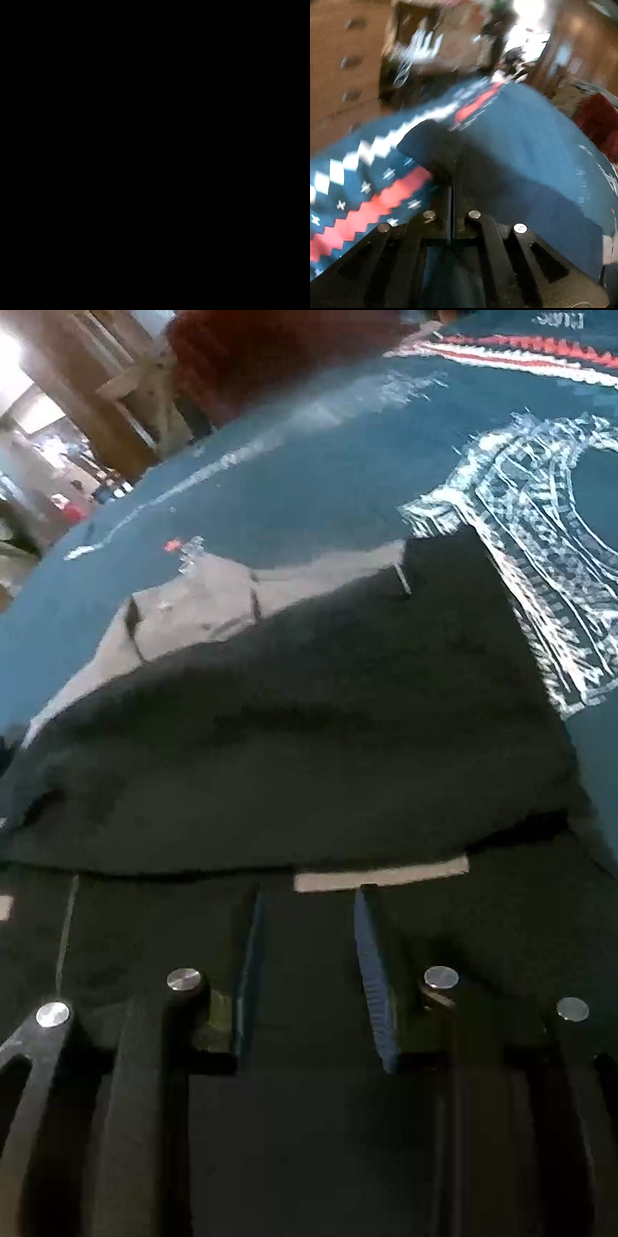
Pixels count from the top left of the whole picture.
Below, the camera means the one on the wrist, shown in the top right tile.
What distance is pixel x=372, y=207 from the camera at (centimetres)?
11.4 centimetres.
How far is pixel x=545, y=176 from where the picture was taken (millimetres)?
226 millimetres.
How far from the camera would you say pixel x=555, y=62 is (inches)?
48.1 inches.
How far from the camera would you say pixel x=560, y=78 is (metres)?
1.258 metres.
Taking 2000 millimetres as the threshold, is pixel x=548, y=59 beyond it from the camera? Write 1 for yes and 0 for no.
0
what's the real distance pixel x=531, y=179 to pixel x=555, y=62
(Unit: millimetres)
1817 millimetres.
